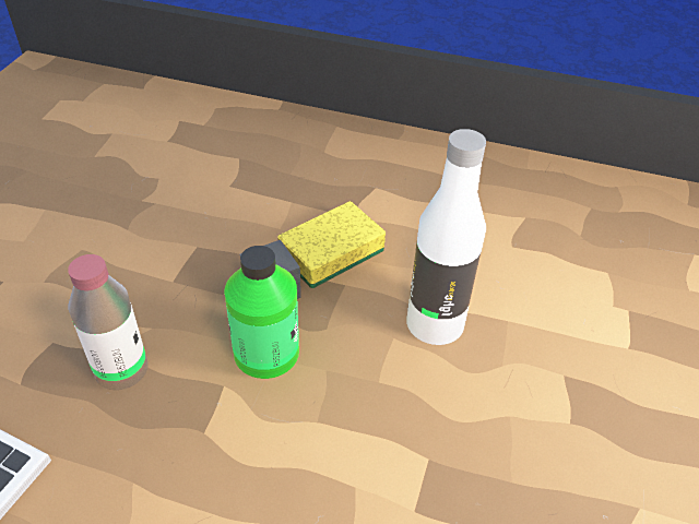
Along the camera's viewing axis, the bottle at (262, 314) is 0.619 m out.
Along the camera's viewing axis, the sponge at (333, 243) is 0.775 m out.
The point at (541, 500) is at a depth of 0.606 m.
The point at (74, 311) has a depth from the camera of 0.602 m.
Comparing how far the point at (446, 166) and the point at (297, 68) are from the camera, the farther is the point at (297, 68).
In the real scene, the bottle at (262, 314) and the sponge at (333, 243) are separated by 0.179 m, point to point.
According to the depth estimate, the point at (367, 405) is 0.667 m from the camera.
